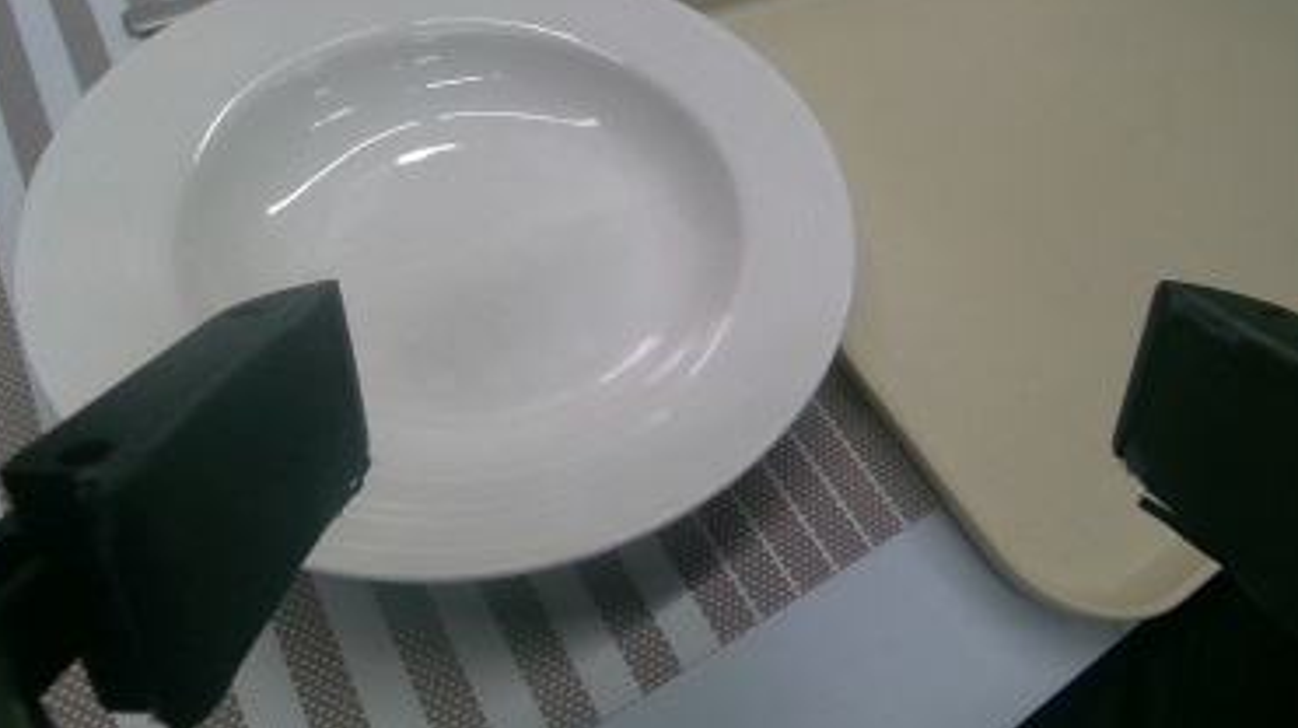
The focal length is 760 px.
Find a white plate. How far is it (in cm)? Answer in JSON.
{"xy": [432, 250], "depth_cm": 22.7}
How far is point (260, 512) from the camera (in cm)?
7.0
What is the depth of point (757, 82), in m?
0.246
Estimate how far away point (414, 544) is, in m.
0.161
